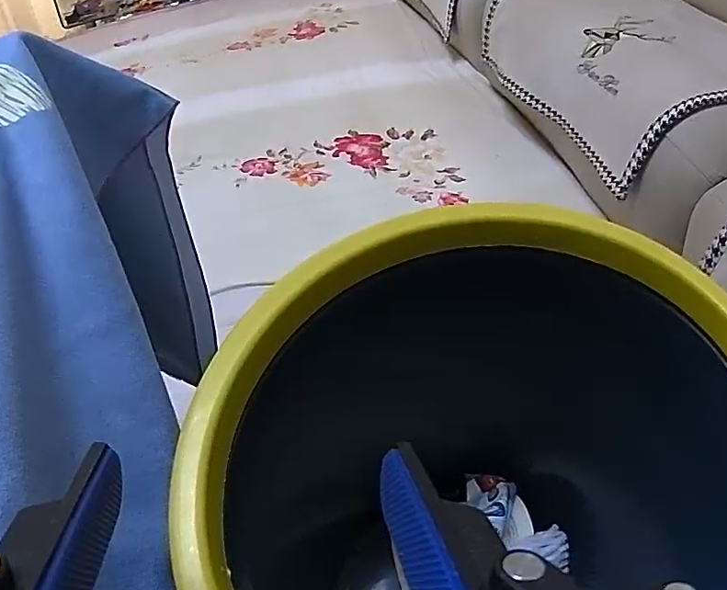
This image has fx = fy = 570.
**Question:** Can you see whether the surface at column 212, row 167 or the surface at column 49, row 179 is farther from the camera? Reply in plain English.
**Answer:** The surface at column 212, row 167.

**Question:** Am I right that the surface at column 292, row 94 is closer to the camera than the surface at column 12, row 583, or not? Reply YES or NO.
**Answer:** NO

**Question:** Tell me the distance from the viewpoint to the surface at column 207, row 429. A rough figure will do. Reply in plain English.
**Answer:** Close to 178 millimetres.

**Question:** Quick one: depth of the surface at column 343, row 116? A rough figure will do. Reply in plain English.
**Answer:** Its depth is about 1229 millimetres.

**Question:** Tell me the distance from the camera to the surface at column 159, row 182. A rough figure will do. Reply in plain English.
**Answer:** Estimated at 462 millimetres.

